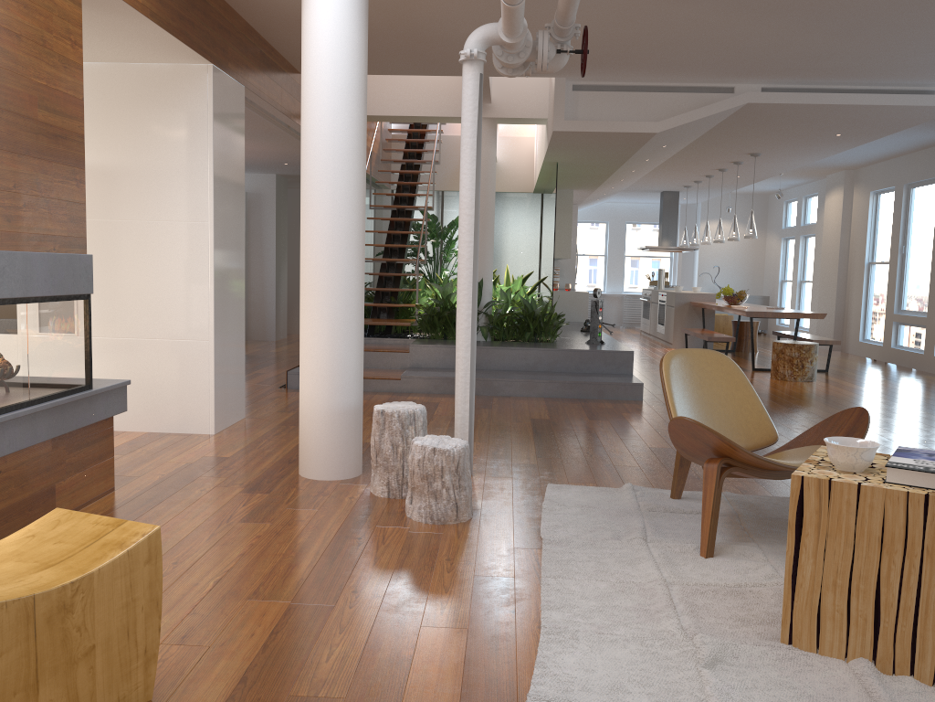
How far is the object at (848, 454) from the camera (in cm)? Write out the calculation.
Edge pixels: (823, 439), (878, 448)
Actual span ≈ 16.3 cm
Span in the image = √((878 − 823)² + (448 − 439)²) = 56 px
Focal length ≈ 810 px
Depth = focal length × actual span / span in the image = 810 × 16.3 / 56 = 235.8 cm
